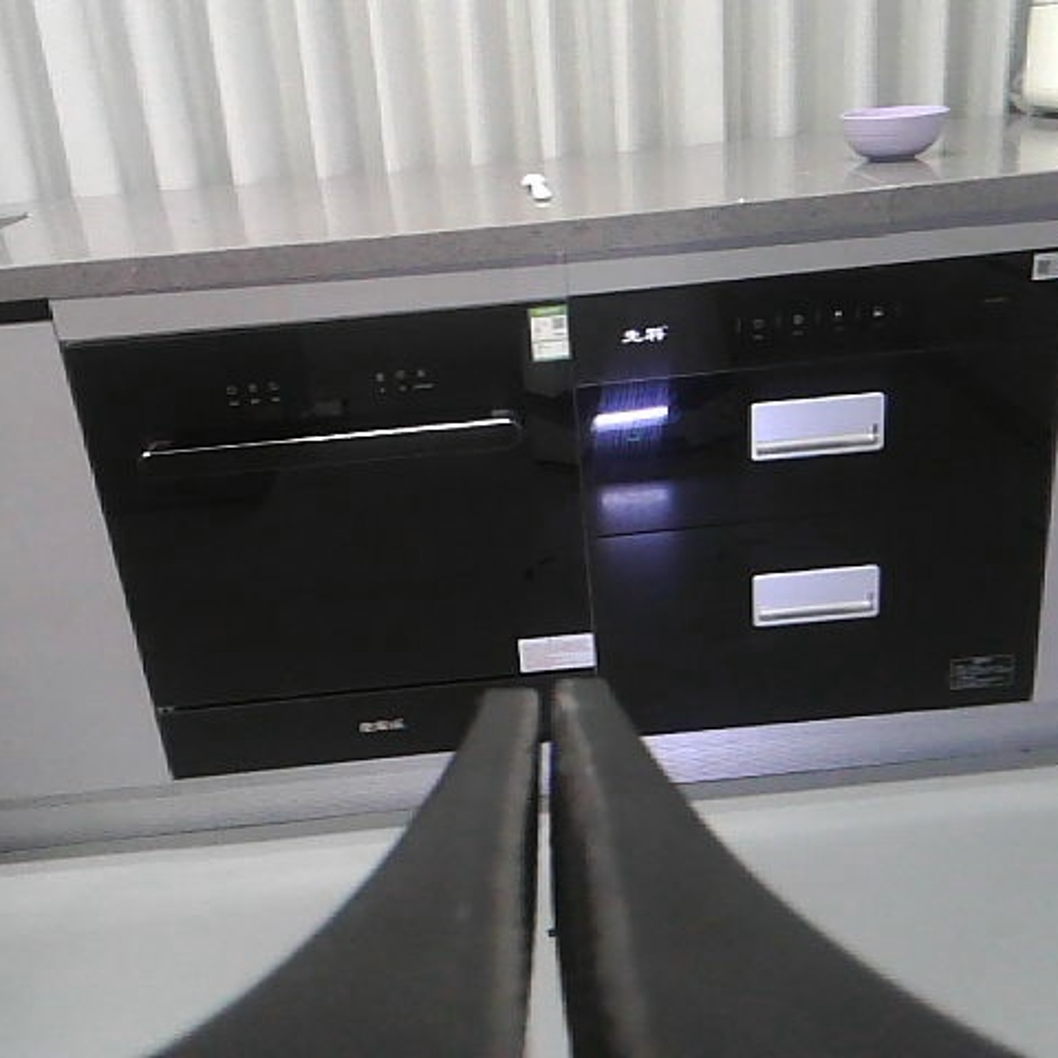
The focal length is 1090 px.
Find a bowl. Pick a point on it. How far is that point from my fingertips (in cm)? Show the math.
Where the fingertips would meet: at (536, 759), depth ≈ 12.0 cm
Bowl: at (887, 133), depth ≈ 136.9 cm
Forward = object depth - fingertip depth = 136.9 - 12.0 = 124.9 cm
Right of the fingertips ≈ 43.9 cm
Down from the fingertips ≈ -46.9 cm
Straight-line distance = √(forward² + right² + down²) = √(124.9² + 43.9² + (-46.9)²) = 140.5 cm
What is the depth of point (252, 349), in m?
1.274
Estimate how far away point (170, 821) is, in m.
1.545
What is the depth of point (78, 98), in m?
1.781
